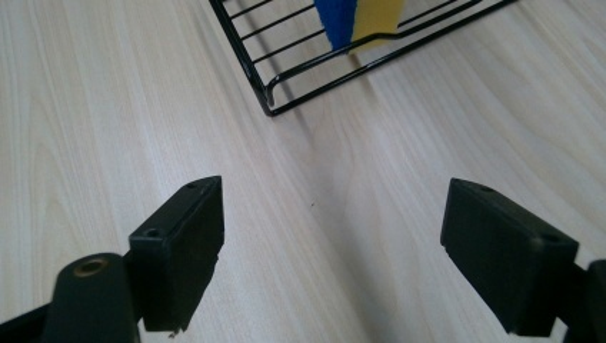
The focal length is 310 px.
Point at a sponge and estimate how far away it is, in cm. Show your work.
Location: (355, 17)
Endpoints: (323, 25), (396, 25)
Apparent size = 396 - 323 = 73 px
Real size ~ 3.7 cm
Distance from the camera = focal length * real size / apparent size = 310 * 3.7 / 73 = 15.7 cm
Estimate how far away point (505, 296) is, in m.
0.072
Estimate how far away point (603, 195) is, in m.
0.171
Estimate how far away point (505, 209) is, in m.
0.076
